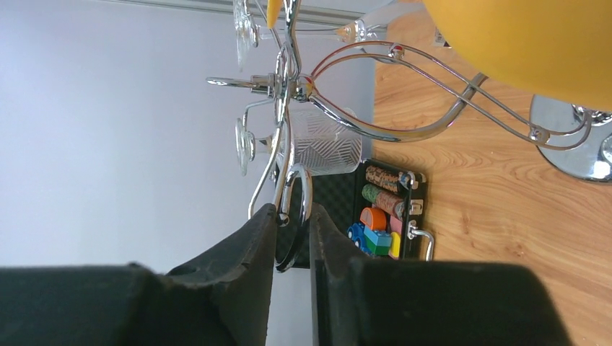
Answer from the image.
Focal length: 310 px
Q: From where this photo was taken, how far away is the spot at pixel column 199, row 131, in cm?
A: 74.8 cm
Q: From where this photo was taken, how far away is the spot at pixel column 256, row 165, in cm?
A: 79.2 cm
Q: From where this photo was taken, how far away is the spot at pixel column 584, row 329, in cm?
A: 31.8 cm
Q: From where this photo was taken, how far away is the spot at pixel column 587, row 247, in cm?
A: 31.4 cm
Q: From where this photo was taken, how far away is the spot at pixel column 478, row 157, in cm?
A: 44.8 cm
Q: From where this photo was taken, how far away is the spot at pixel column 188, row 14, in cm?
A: 70.8 cm
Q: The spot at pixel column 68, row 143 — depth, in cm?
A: 68.4 cm
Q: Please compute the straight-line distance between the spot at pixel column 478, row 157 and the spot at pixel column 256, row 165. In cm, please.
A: 50.8 cm
